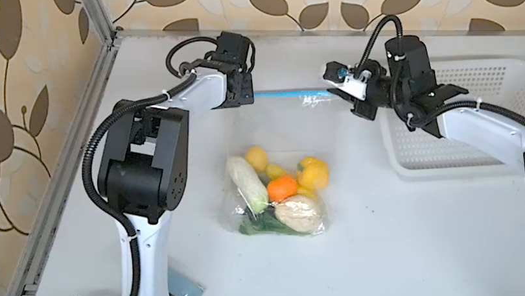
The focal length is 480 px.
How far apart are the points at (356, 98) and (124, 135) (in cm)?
40.6
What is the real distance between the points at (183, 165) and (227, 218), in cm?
29.8
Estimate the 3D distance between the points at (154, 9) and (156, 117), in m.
0.67
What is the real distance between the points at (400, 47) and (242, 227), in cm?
43.5
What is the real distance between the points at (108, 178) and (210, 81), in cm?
21.3
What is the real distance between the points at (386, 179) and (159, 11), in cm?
70.2
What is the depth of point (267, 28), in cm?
124.6
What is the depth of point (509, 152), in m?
0.58
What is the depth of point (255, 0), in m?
1.19
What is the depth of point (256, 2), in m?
1.20
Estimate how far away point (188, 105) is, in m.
0.65
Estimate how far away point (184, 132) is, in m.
0.59
